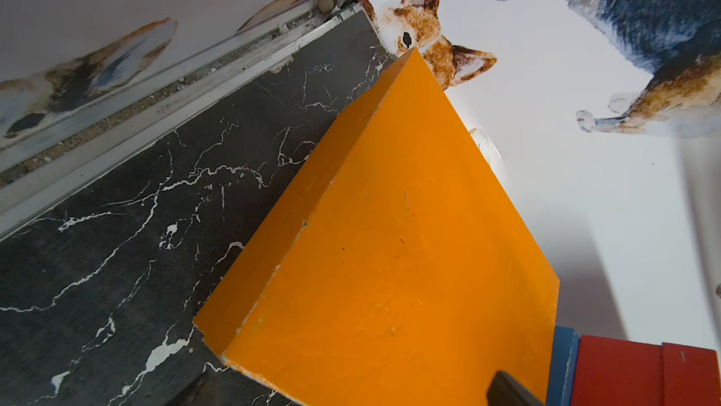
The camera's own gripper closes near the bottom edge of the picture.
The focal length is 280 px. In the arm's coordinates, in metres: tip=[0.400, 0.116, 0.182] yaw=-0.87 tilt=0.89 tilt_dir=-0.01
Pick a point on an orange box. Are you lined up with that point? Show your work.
Orange box: at (387, 291)
Spot straight below the gripper: (285, 353)
Error right in the picture ≈ 0.071 m
Error up in the picture ≈ 0.027 m
Picture right, in the arm's axes = (cos(yaw), sin(yaw)) = (cos(-0.87), sin(-0.87)) = (0.645, -0.764)
Picture up, in the arm's axes = (-sin(yaw), cos(yaw)) = (0.764, 0.645)
Move = error right × picture right + error up × picture up = 0.071 × (0.645, -0.764) + 0.027 × (0.764, 0.645) = (0.066, -0.037) m
Target = tip + move = (0.400, 0.116) + (0.066, -0.037) = (0.466, 0.079) m
Length of the move = √(0.066² + (-0.037)²) = 0.076 m
Lined up (within 0.02 m)? 0.076 ≥ 0.02, so no
